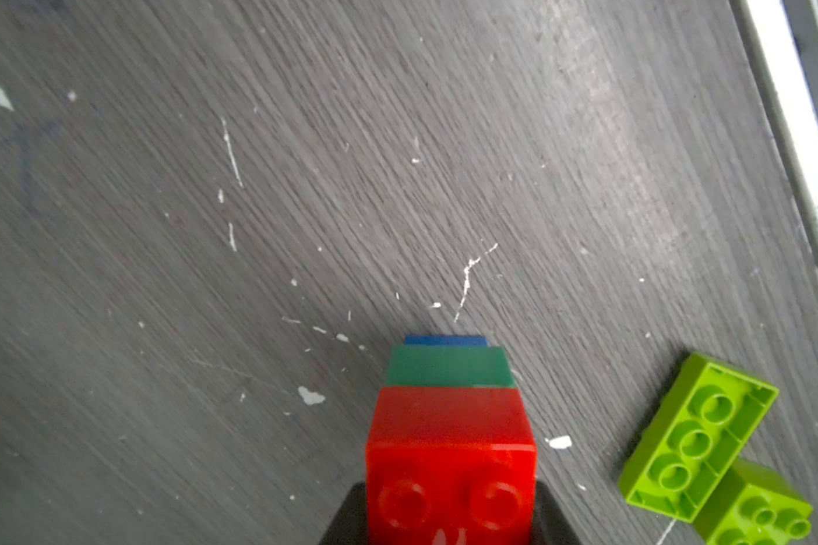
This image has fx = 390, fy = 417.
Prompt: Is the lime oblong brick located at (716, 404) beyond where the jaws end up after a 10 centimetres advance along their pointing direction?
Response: no

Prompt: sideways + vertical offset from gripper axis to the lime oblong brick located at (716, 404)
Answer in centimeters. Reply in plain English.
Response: To center the lime oblong brick located at (716, 404) on the tool axis, the gripper moves 10.9 centimetres to the right and 2.2 centimetres down.

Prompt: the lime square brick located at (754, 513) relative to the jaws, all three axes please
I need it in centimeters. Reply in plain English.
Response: 12.1 centimetres to the right, 5.3 centimetres down and 3.5 centimetres forward in the hand's frame.

